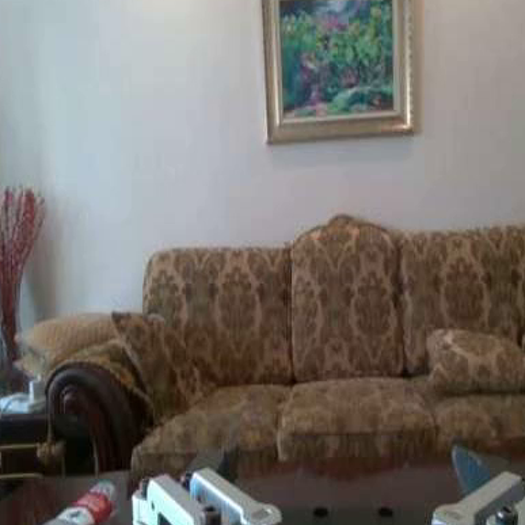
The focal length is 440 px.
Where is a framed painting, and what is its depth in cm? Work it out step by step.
Pixel: (339, 60)
Opposite edges: (265, 61), (412, 56)
Apparent size = sqrt((412 - 265)^2 + (61 - 56)^2) = 147 px
Physical size: about 78.3 cm
Distance = focal length * physical size / apparent size = 440 * 78.3 / 147 = 234.4 cm
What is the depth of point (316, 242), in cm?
218.2
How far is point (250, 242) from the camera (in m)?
2.438
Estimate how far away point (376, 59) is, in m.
2.329
